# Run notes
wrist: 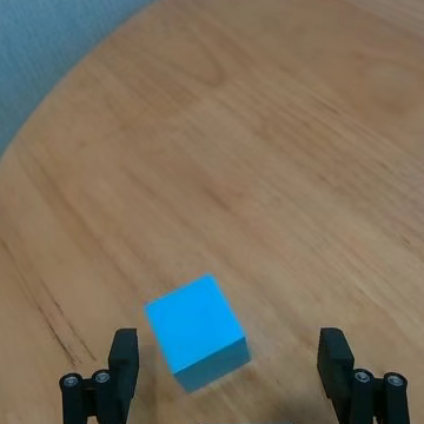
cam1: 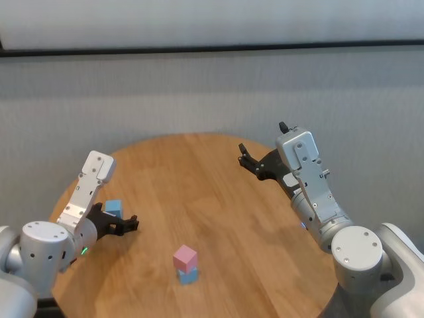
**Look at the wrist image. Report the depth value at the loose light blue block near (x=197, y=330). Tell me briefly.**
Somewhere near 17 cm.

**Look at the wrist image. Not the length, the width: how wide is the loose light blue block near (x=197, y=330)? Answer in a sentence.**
It measures about 3 cm.

